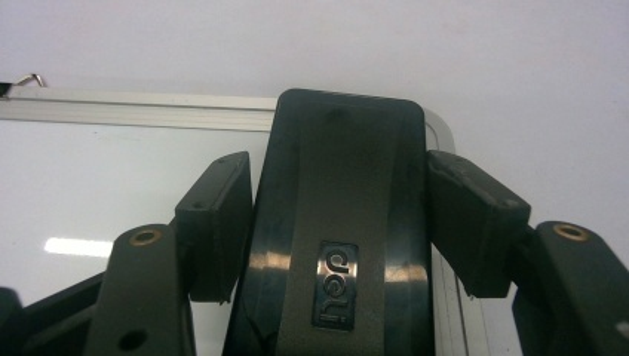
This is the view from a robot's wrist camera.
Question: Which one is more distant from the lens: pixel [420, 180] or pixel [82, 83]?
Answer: pixel [82, 83]

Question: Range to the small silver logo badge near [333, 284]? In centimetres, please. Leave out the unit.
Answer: 7.5

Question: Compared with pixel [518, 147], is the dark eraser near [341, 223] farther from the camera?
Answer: Nope

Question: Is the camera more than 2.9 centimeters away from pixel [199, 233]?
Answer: Yep

